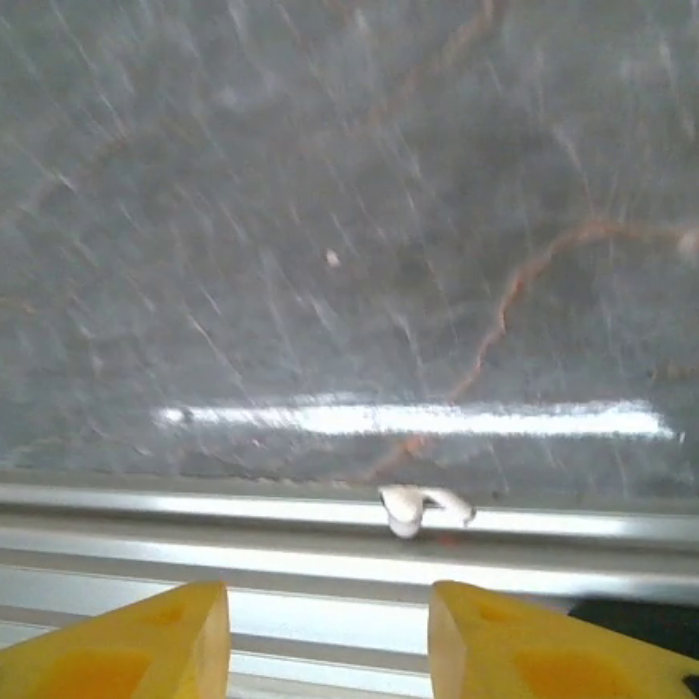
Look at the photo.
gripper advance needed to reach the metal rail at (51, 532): 13cm
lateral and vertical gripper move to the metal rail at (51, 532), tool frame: 11cm to the left; 10cm down
